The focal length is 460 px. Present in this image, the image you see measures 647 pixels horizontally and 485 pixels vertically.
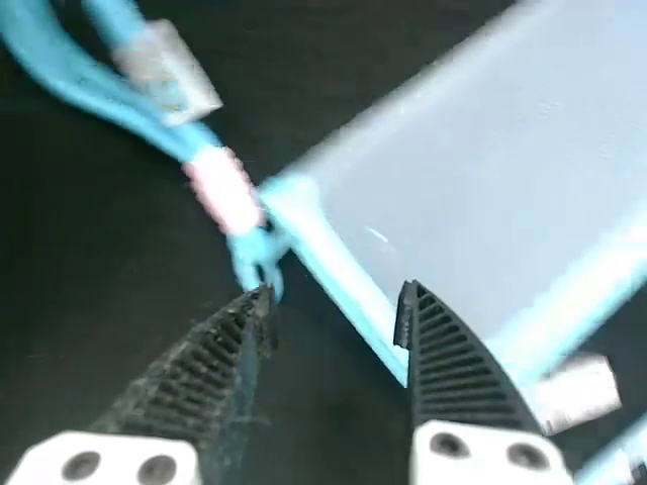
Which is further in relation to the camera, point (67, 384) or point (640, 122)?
point (640, 122)

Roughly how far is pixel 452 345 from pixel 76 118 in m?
0.163

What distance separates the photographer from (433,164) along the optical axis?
0.676 ft

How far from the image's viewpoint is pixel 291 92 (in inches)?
7.74

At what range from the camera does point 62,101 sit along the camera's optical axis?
0.591ft

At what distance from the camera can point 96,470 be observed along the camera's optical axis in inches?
2.65

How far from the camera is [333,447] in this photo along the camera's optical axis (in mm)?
193

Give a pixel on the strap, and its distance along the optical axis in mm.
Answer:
(92, 89), 179 mm

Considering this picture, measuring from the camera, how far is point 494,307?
20.7 cm

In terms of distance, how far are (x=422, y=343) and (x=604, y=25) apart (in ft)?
0.692

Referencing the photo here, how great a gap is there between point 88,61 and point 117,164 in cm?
4.1

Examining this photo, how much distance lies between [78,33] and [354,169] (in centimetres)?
12.2

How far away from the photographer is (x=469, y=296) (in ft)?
0.674

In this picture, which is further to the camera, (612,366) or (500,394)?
(612,366)

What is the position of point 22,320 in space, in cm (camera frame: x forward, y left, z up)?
(17.6, 11.2, -3.2)

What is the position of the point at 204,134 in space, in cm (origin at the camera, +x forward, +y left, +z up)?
(18.6, 4.6, 4.2)

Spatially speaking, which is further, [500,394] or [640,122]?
[640,122]

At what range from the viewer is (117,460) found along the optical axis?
6.7cm
